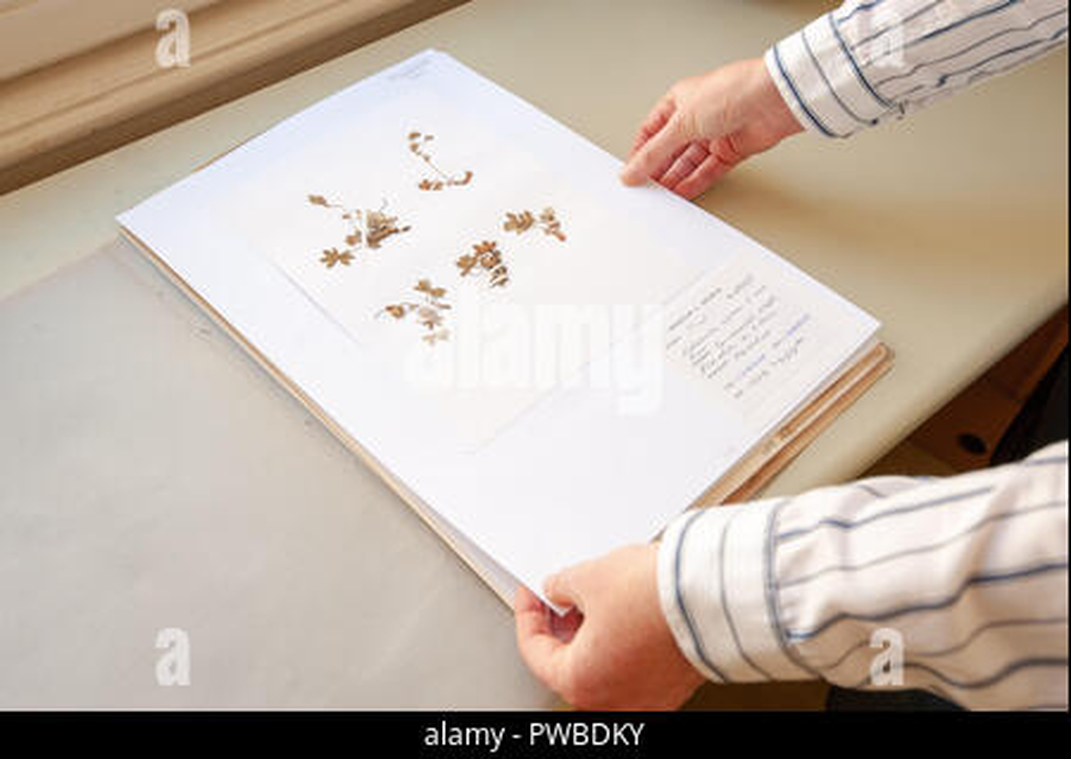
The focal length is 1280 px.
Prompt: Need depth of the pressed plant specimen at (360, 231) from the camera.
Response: 77.9cm

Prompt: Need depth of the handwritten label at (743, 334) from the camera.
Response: 73.3cm

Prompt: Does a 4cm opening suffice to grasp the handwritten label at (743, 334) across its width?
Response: no

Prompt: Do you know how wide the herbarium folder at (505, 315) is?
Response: 23.5cm

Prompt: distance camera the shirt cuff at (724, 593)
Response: 62.3cm

